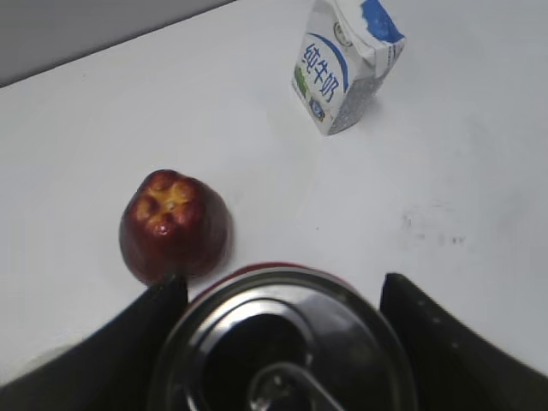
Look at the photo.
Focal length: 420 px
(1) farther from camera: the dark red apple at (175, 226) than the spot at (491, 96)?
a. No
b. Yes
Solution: a
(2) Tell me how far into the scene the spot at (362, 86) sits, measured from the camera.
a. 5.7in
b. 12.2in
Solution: b
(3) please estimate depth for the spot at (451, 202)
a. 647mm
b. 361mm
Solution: b
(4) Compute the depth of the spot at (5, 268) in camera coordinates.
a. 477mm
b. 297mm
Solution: b
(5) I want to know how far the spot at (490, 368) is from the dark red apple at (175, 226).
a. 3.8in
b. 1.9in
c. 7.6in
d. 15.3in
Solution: c
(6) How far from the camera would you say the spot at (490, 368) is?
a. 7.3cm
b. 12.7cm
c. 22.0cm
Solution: a
